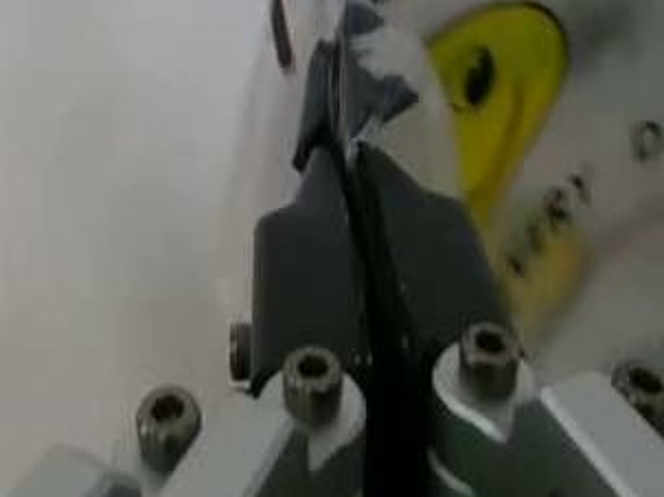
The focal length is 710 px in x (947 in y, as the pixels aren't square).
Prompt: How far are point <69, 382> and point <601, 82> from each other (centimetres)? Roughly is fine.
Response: 51 cm

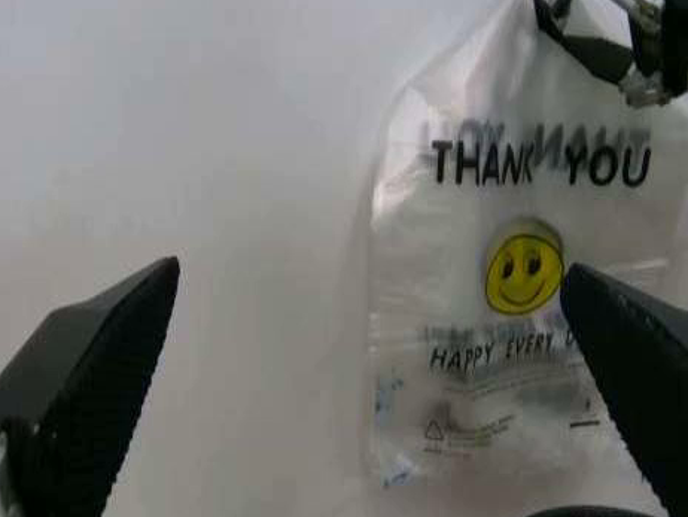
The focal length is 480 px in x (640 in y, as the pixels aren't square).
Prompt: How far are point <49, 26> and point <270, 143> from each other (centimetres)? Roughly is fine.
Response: 21 cm

